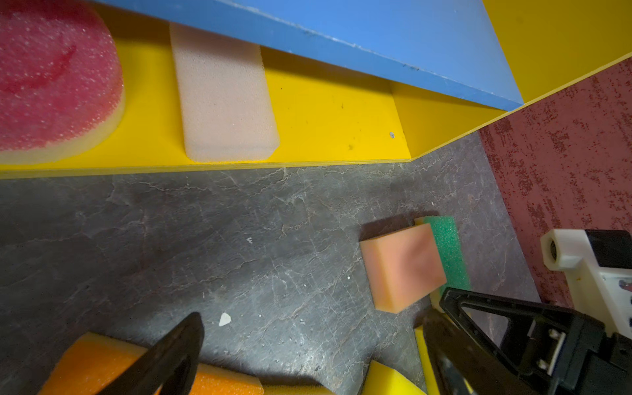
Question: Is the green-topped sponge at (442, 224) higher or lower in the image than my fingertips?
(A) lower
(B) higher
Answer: B

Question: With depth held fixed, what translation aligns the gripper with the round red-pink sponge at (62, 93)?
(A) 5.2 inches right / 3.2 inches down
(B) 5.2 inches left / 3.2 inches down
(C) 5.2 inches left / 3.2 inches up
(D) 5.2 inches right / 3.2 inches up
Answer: C

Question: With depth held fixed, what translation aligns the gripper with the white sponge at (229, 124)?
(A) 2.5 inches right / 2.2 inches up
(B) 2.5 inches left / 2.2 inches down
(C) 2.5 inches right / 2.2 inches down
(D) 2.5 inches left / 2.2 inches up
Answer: D

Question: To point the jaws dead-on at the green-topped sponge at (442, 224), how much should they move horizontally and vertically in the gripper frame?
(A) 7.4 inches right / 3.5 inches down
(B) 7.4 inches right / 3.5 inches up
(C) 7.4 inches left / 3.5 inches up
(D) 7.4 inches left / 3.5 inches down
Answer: A

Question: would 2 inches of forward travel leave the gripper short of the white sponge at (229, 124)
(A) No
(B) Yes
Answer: B

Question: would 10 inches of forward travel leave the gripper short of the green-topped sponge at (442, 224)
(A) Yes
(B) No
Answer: B

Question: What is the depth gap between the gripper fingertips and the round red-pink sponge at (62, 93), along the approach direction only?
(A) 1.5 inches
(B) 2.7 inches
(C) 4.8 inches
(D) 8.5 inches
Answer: B

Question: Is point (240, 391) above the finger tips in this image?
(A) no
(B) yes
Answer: A

